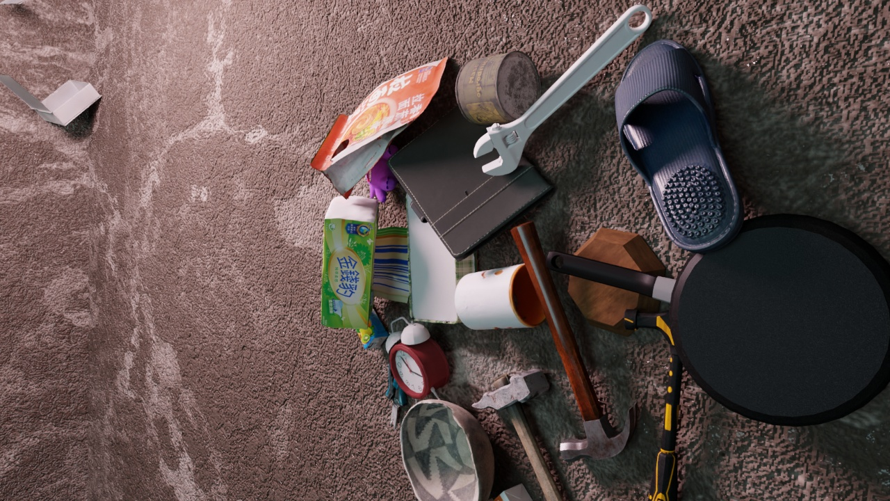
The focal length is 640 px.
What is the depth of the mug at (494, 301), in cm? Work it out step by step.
Edges: (454, 302), (541, 302)
Actual span across the line of sight ≈ 11.6 cm
Apparent span = 541 - 454 = 87 px
Distance from the camera = focal length * actual span / apparent span = 640 * 11.6 / 87 = 85.3 cm
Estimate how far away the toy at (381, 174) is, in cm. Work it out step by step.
Edges: (393, 145), (380, 202)
Actual span across the line of sight ≈ 9.7 cm
Apparent span = sqrt((393 - 380)^2 + (202 - 145)^2) = 58 px
Distance from the camera = focal length * actual span / apparent span = 640 * 9.7 / 58 = 107.0 cm
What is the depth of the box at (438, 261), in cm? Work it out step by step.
Edges: (410, 197), (414, 320)
Actual span across the line of sight ≈ 18.5 cm
Apparent span = sqrt((414 - 410)^2 + (320 - 197)^2) = 123 px
Distance from the camera = focal length * actual span / apparent span = 640 * 18.5 / 123 = 96.3 cm
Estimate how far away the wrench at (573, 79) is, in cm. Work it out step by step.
Edges: (640, 4), (482, 171)
Actual span across the line of sight ≈ 28.2 cm
Apparent span = sqrt((640 - 482)^2 + (171 - 4)^2) = 230 px
Distance from the camera = focal length * actual span / apparent span = 640 * 28.2 / 230 = 78.5 cm
